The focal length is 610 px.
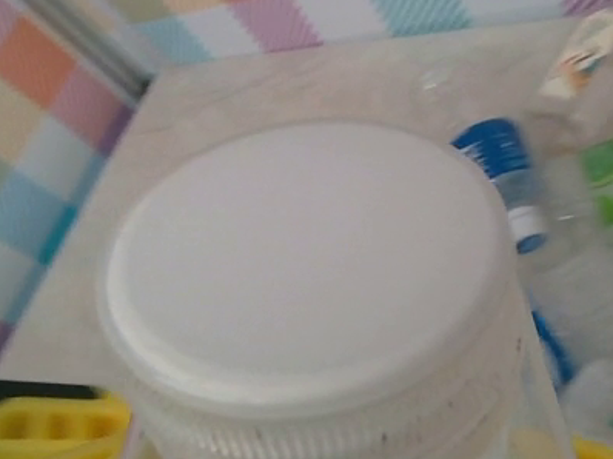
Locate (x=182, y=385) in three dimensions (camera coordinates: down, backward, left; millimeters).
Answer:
(16, -64, 13)

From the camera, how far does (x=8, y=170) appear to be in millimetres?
767

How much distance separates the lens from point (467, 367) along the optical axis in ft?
0.216

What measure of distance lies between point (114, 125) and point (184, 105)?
0.556 feet

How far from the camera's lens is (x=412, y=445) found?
6.6 centimetres

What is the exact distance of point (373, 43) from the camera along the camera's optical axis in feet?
2.075

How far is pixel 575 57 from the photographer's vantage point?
41.1 cm

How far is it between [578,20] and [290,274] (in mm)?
523

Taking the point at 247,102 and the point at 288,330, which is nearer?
the point at 288,330

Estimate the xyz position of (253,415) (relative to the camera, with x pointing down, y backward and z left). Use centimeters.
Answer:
(1.9, -6.2, 0.5)

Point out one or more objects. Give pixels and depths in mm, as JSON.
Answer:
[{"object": "white lid", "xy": [305, 262], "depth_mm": 73}]

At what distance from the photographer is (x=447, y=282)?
6.7cm

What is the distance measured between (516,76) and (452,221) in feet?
1.581

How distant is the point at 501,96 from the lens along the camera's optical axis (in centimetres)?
50.7

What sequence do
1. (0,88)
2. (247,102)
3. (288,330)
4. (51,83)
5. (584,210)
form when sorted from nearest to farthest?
(288,330) < (584,210) < (247,102) < (0,88) < (51,83)

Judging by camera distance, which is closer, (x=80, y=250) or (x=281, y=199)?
(x=281, y=199)

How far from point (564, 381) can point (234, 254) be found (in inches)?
12.24

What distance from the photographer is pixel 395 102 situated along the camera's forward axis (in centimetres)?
57.2
